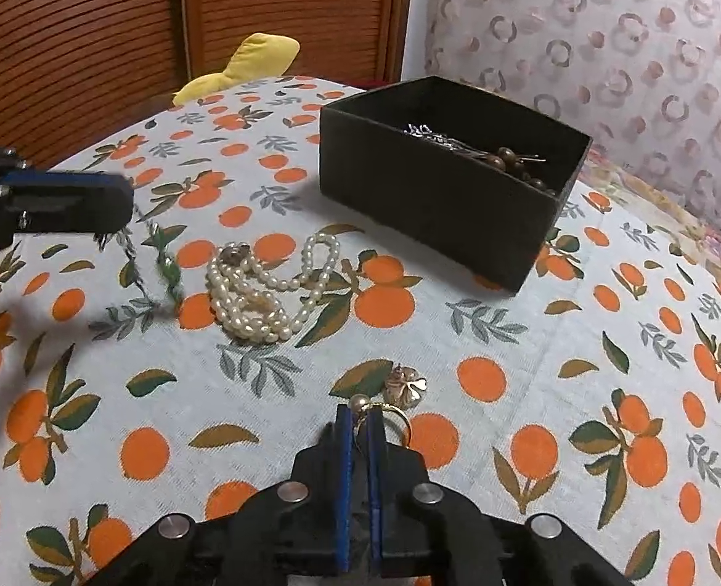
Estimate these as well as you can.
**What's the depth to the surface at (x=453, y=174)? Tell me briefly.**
Around 16.1 centimetres.

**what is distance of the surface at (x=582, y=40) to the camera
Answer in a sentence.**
It's roughly 133.0 centimetres from the lens.

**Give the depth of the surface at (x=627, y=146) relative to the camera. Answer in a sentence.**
It's about 149.0 centimetres away.

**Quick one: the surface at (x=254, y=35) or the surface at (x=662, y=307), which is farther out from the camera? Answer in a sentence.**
The surface at (x=254, y=35) is farther.

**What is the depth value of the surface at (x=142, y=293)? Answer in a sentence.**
The surface at (x=142, y=293) sits about 16.5 centimetres away.

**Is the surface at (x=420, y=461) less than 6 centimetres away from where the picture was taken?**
no

